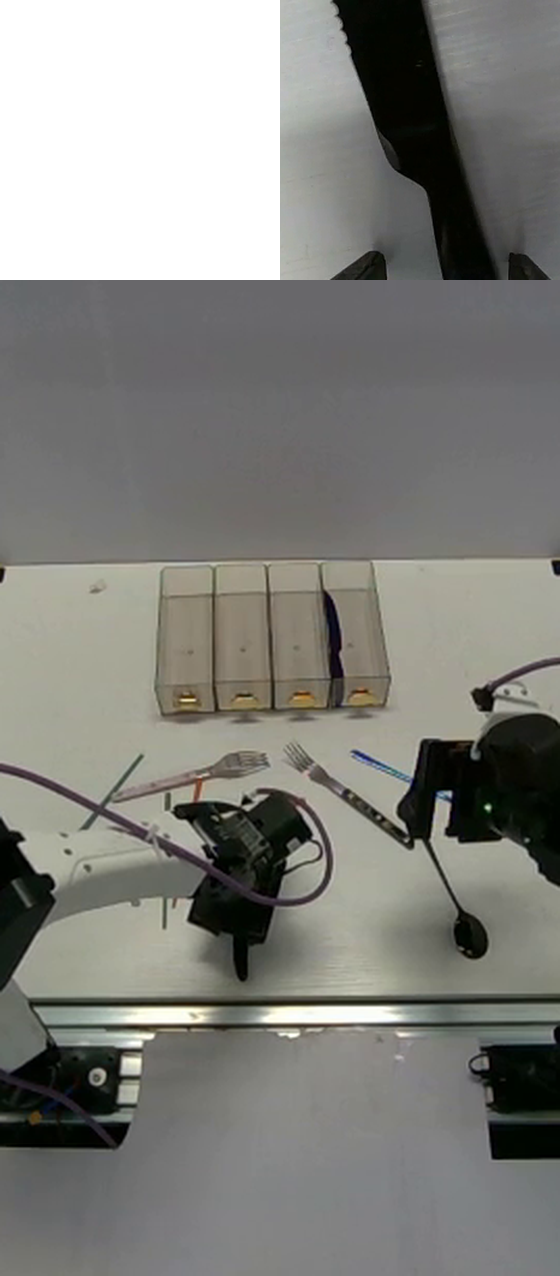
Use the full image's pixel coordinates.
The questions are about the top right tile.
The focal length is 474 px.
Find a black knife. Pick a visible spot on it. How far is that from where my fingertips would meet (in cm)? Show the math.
Where the fingertips would meet: at (444, 264), depth ~ 14.9 cm
Black knife: at (401, 76), depth ~ 11.5 cm
Ahead = object depth - fingertip depth = 11.5 - 14.9 = -3.4 cm
Right of the fingertips ~ -0.9 cm
Down from the fingertips ~ -5.0 cm
Straight-line distance = sqrt(ahead**2 + right**2 + down**2) = sqrt((-3.4)**2 + (-0.9)**2 + (-5.0)**2) = 6.1 cm
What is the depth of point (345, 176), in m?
0.13
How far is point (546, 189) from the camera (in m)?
0.13
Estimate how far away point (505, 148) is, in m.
0.13
